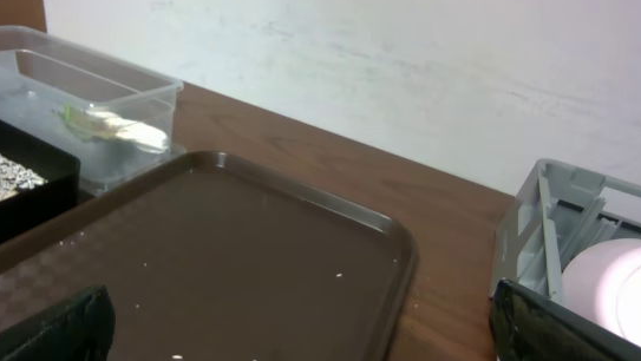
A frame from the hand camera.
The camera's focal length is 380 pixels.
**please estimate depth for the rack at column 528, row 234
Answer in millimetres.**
347

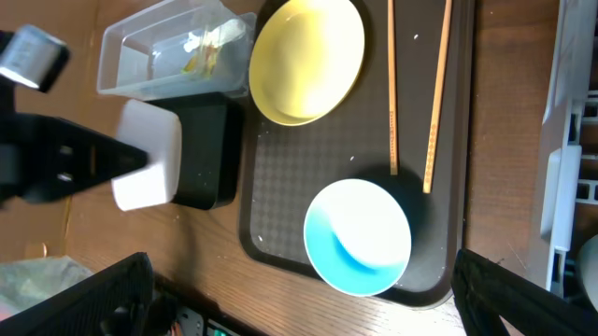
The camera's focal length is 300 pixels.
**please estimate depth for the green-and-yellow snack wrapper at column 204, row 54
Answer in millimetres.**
416

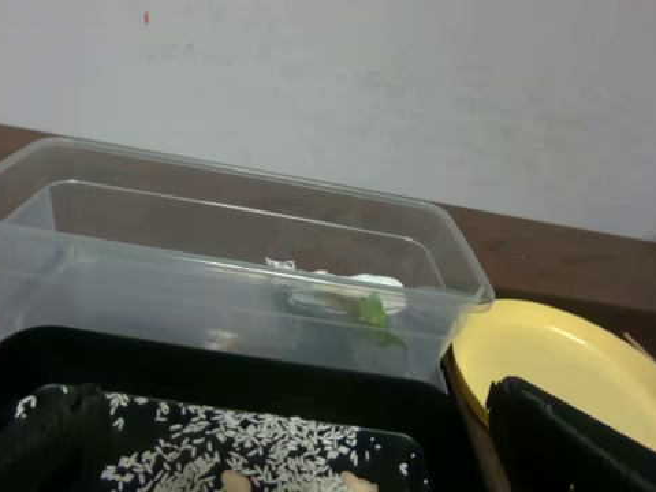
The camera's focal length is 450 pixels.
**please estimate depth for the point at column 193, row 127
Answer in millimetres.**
563

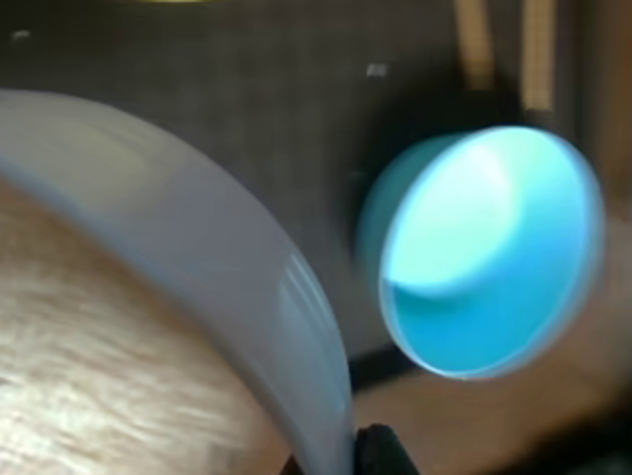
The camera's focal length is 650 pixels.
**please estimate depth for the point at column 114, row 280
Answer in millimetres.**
120

